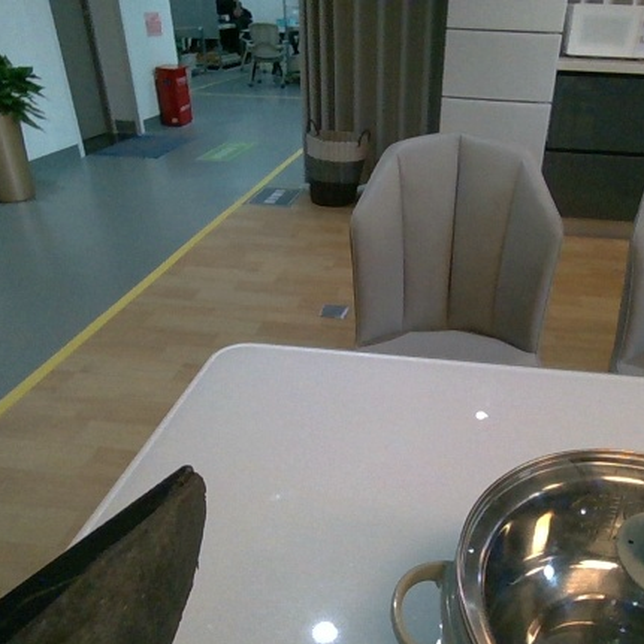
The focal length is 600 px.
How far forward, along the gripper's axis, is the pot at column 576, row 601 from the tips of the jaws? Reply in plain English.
The along-axis distance from the fingertips to the pot at column 576, row 601 works out to 215 mm.

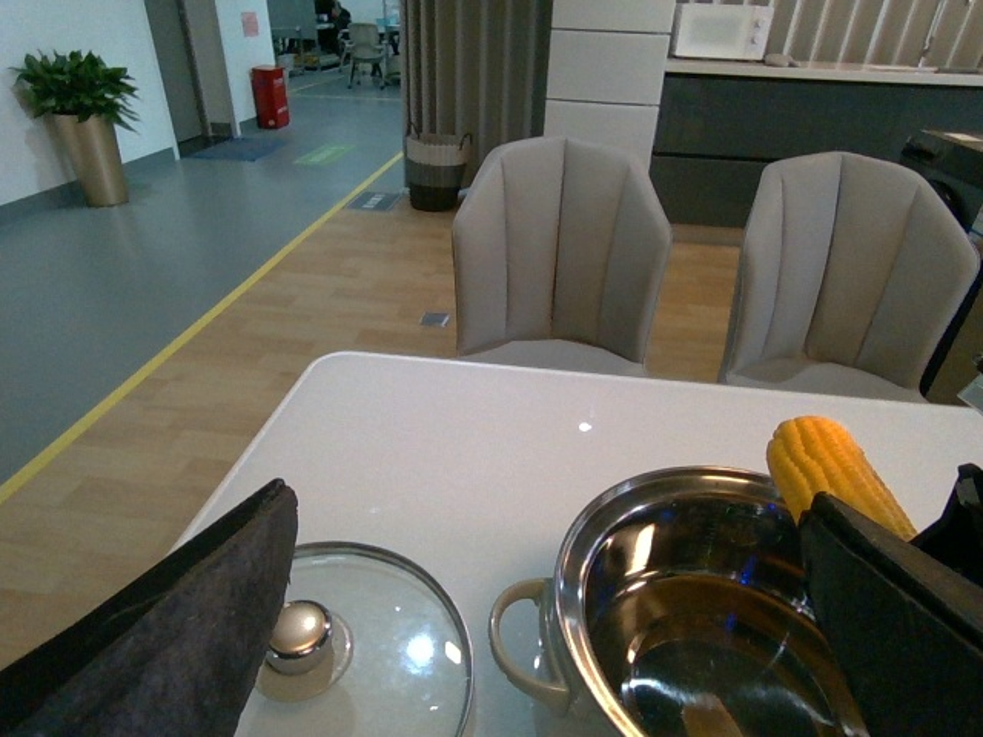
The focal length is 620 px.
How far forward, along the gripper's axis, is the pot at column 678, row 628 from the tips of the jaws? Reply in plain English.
The along-axis distance from the fingertips to the pot at column 678, row 628 works out to 209 mm.

